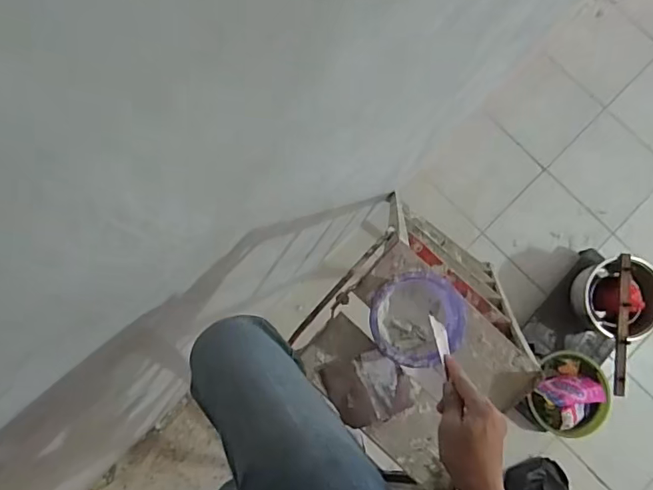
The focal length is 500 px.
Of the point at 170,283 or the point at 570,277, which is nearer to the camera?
the point at 170,283

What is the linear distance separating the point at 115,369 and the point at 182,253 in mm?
339

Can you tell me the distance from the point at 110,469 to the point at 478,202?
1.906m

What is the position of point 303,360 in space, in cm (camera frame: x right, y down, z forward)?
(-3.3, 16.7, 71.5)

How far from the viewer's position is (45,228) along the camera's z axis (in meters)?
0.365

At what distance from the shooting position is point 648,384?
85.01 inches

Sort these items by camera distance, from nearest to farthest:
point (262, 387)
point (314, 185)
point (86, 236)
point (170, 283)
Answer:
point (86, 236) → point (262, 387) → point (170, 283) → point (314, 185)

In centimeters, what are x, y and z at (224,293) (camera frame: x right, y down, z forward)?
(-20.9, 9.9, 102.1)

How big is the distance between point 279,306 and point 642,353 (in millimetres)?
1619

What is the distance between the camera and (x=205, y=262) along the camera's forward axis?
77.7 centimetres

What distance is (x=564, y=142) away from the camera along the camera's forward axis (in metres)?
2.221

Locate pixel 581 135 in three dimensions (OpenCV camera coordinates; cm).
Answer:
(113.0, -48.6, 222.2)

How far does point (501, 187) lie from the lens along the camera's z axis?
222.1 cm

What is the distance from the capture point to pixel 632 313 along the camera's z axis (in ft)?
6.000

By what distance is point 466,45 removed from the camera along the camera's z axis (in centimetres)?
227.2

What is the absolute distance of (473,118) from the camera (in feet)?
7.387

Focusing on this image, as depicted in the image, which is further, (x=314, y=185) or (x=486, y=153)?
(x=486, y=153)

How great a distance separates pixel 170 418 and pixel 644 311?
190.0 cm

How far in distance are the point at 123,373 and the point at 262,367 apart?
450mm

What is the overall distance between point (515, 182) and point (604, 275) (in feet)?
1.809

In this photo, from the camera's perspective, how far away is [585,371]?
1.751m

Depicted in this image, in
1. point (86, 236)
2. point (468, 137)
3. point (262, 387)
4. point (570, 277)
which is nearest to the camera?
point (86, 236)

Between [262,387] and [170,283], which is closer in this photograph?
[262,387]
